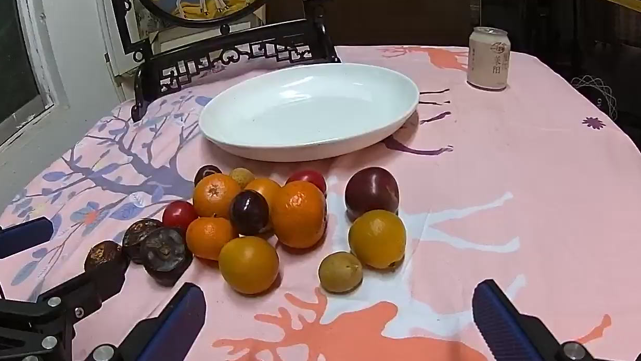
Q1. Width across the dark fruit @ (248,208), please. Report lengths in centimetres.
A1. 2.6 cm.

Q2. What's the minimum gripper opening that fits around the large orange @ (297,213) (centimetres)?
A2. 3.6 cm.

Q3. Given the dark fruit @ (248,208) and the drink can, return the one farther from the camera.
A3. The drink can.

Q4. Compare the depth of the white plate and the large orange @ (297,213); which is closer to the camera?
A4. The large orange.

